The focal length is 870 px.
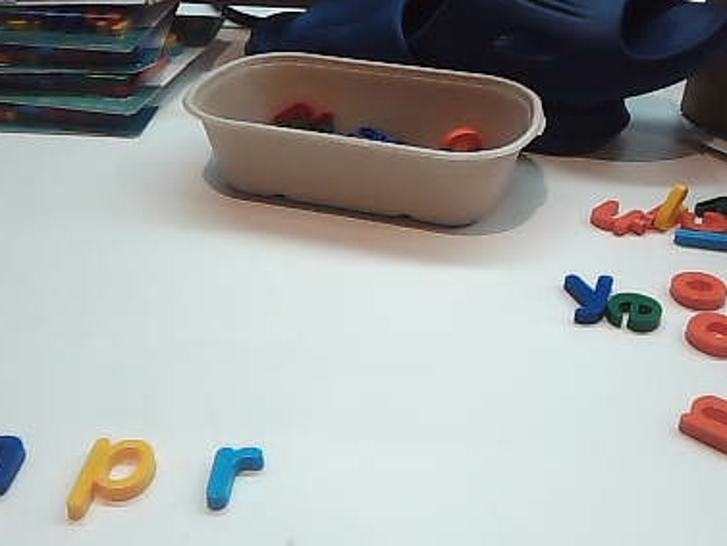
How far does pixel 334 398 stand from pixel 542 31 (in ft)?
0.87

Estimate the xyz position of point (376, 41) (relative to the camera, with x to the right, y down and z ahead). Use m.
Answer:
(0.008, -0.143, 0.543)

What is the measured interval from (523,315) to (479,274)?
0.04 metres

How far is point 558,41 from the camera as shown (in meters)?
0.49

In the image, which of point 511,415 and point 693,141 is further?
point 693,141

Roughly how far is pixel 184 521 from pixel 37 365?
0.354 ft

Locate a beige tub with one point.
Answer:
(361,136)

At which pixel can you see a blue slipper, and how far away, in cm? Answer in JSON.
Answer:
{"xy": [544, 22], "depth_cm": 48.9}

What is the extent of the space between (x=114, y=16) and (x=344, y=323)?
313 mm

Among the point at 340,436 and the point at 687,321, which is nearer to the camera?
the point at 340,436

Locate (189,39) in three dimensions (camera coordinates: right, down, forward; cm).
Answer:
(-12.7, -17.1, 64.7)

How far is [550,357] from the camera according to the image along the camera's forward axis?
359 millimetres

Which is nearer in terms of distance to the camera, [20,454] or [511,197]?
[20,454]

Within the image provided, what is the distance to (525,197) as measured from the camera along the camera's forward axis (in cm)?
48.0

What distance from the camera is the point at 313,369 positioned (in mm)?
353

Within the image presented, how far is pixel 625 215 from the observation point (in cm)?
45.5

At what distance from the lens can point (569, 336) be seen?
37.1 cm

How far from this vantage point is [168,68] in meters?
0.60

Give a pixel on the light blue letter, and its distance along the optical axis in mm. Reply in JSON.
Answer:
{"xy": [232, 473], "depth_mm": 298}

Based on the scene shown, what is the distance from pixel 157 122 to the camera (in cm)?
56.2
